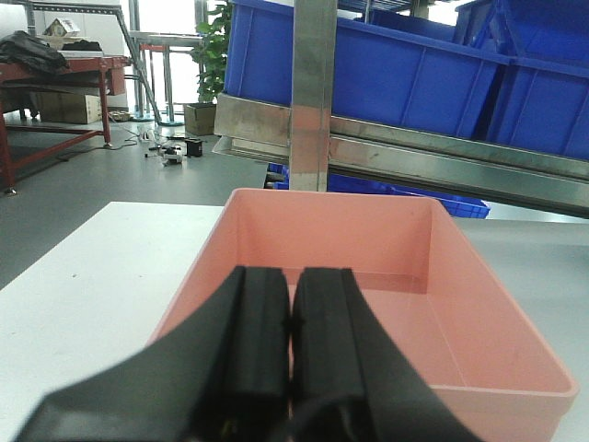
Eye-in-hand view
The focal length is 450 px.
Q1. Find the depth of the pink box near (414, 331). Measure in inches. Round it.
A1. 17

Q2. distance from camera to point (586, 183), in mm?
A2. 757

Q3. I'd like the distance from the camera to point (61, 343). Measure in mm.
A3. 403

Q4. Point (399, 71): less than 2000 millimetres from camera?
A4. yes

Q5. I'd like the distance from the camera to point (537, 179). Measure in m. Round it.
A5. 0.76

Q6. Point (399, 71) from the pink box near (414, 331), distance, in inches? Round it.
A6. 18

